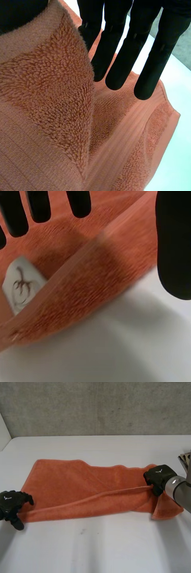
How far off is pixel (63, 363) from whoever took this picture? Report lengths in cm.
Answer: 14.7 centimetres
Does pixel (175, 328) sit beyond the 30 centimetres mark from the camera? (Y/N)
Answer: N
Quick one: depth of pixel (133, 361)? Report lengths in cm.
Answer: 14.2 centimetres
